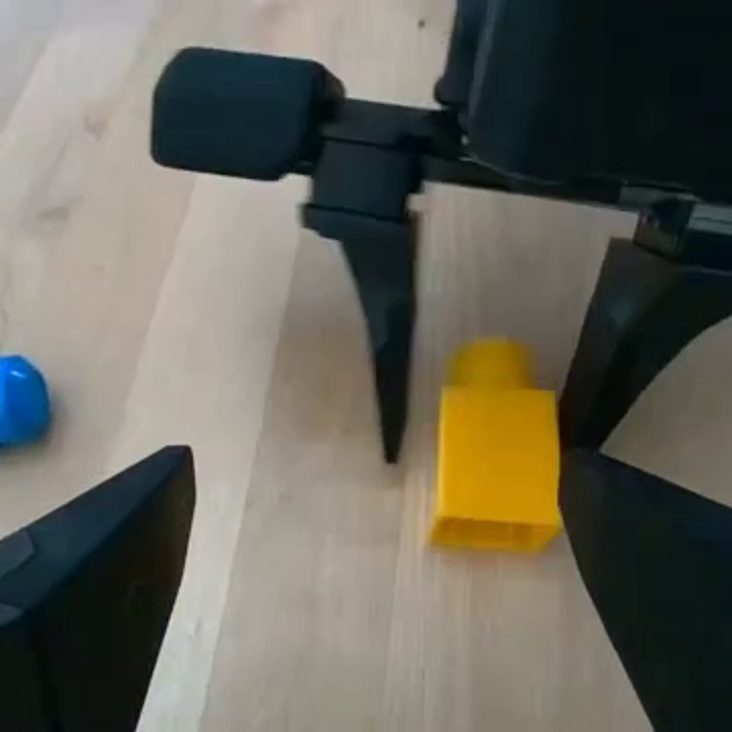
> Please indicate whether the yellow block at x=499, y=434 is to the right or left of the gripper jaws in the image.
right
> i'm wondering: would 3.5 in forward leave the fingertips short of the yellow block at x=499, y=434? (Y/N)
N
